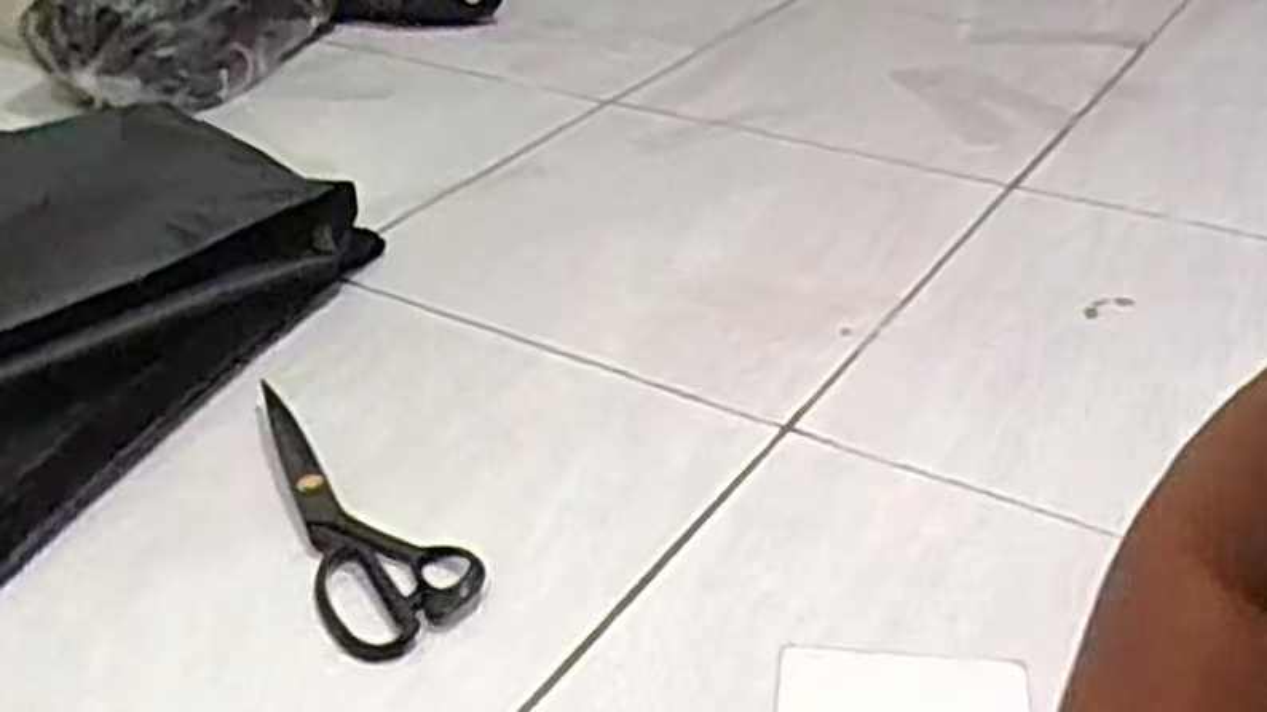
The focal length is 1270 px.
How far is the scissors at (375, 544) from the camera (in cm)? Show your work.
Opposite edges: (259, 406), (481, 591)
Real size parallel to the image plane ≈ 16.0 cm
Apparent size = √((481 - 259)² + (591 - 406)²) = 289 px
Distance = focal length × real size / apparent size = 1270 × 16.0 / 289 = 70.3 cm
